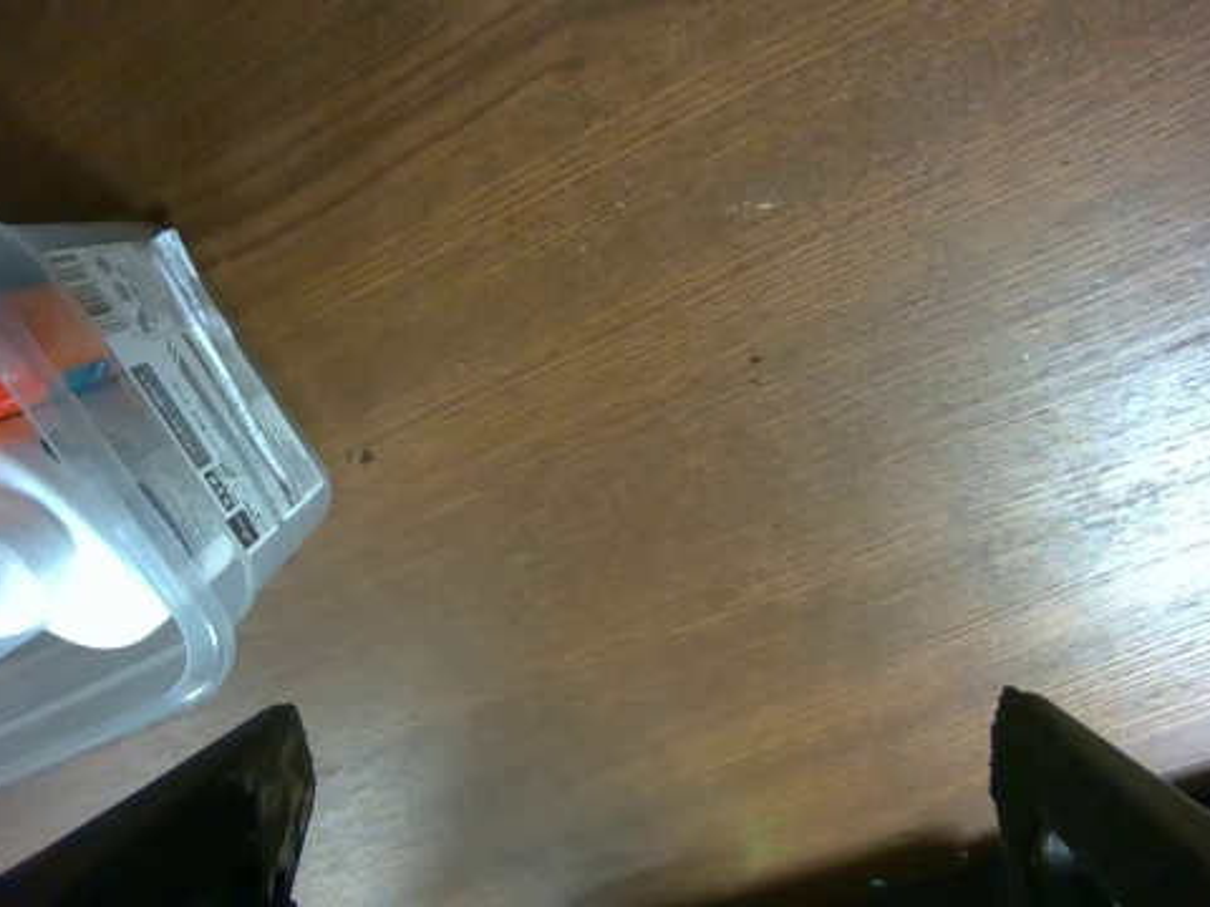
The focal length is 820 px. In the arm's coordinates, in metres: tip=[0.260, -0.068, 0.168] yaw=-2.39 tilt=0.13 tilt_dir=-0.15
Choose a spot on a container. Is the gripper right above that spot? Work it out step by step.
Container: at (167, 464)
Spot straight below the gripper: (665, 383)
Offset right in the picture: about -0.123 m
Offset up in the picture: about -0.007 m
Picture right, in the arm's axes = (cos(yaw), sin(yaw)) = (cos(-2.39), sin(-2.39)) = (-0.731, -0.683)
Picture up, in the arm's axes = (-sin(yaw), cos(yaw)) = (0.683, -0.731)
Move = offset right * picture right + offset up * picture up = -0.123 * (-0.731, -0.683) + (-0.007) * (0.683, -0.731) = (0.085, 0.089) m
Target = tip + move = (0.260, -0.068) + (0.085, 0.089) = (0.345, 0.021) m
Length of the move = sqrt(0.085^2 + 0.089^2) = 0.123 m
Lined up (within 0.02 m)? 0.123 >= 0.02, so no
